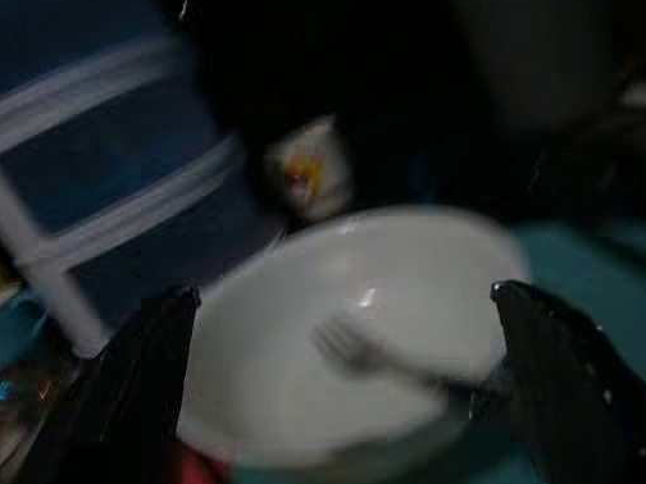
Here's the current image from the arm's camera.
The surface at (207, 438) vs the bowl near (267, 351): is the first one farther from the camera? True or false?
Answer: false
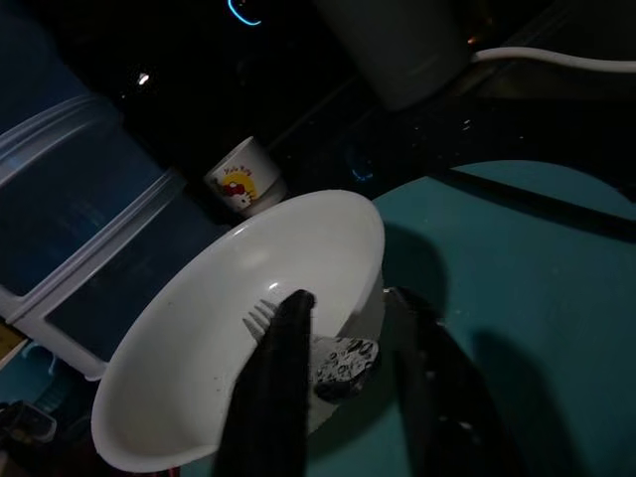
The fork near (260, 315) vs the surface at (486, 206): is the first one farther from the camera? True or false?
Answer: true
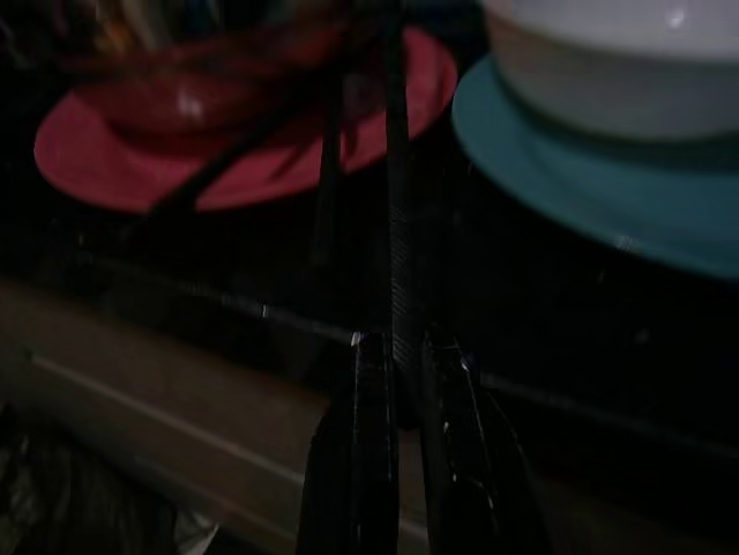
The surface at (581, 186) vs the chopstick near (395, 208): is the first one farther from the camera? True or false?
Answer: true
